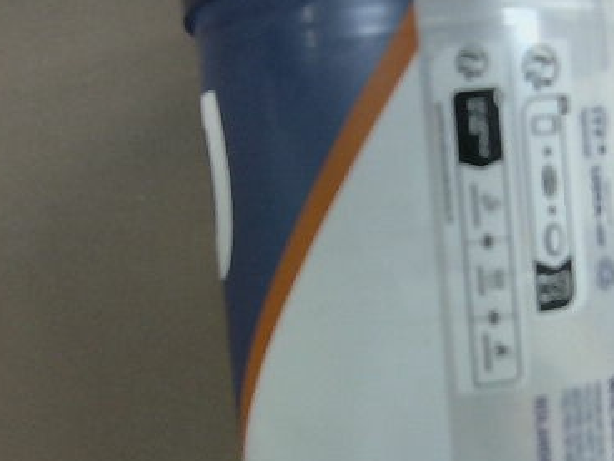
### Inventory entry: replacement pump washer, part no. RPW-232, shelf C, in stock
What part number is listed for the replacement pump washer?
RPW-232

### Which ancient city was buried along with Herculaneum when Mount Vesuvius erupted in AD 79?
Pompeii

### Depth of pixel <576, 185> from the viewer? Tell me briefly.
9.9 cm.

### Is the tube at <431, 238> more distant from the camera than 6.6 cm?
Yes

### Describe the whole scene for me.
A container with a dark blue area, an orange curve and a white area fills the middle and right of the view. Small printed symbols and text run sideways along its right side, too blurred to read. The background on the left is a plain grey-brown surface.

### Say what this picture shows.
A blurry close-up of a dark blue and white container with an orange curved stripe, against a plain brownish surface.

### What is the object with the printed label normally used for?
It looks like a container, which is normally used to hold and store a product.

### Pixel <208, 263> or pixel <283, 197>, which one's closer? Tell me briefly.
The nearer one is pixel <283, 197>.

